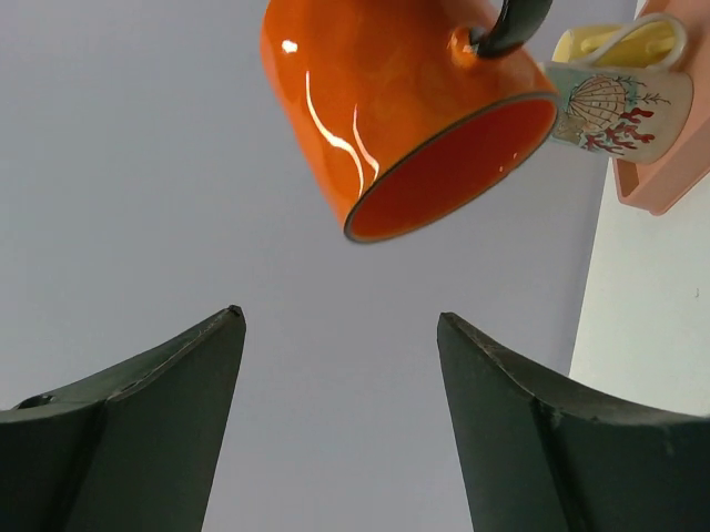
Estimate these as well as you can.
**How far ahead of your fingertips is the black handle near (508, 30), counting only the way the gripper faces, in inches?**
1.1 in

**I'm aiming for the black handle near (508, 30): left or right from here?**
right

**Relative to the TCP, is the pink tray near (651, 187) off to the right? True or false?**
true

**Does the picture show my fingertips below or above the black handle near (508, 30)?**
below

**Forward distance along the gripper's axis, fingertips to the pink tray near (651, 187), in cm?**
25.5 cm

